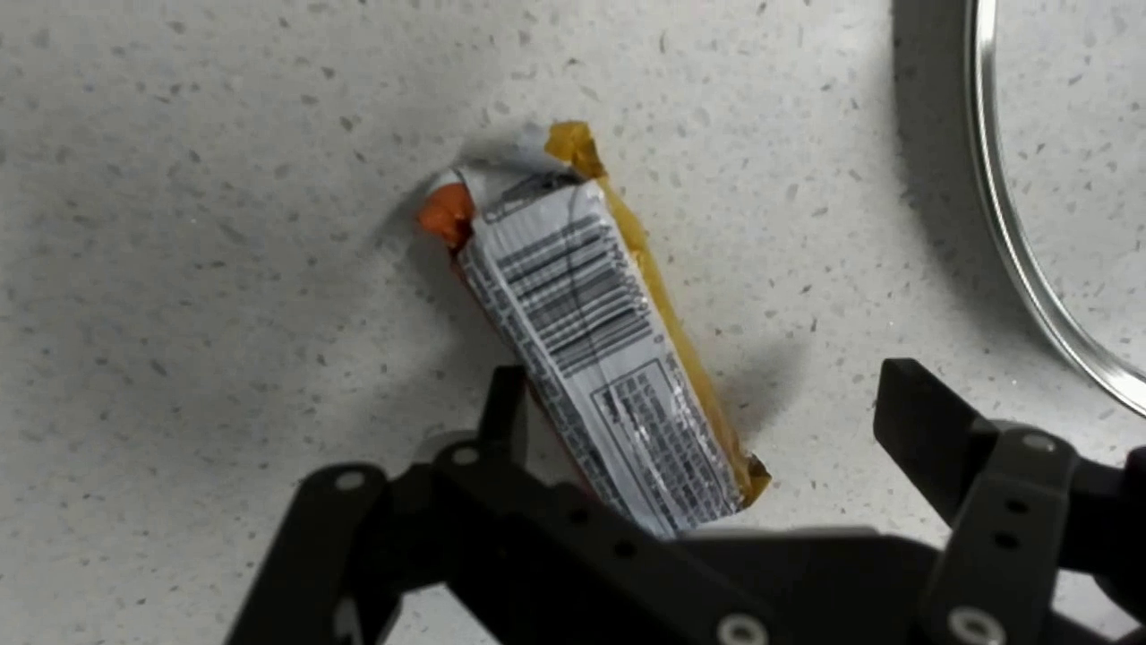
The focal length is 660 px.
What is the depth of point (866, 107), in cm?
16.1
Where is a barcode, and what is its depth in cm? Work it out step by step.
Position in the image: (575, 289)
Edges: (549, 236), (610, 354)
Span in the image = √((610 - 549)² + (354 - 236)²) = 133 px
Physical span ≈ 3.2 cm
Depth = focal length × physical span / span in the image = 660 × 3.2 / 133 = 15.9 cm
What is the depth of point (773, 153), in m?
0.165
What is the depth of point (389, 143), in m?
0.159
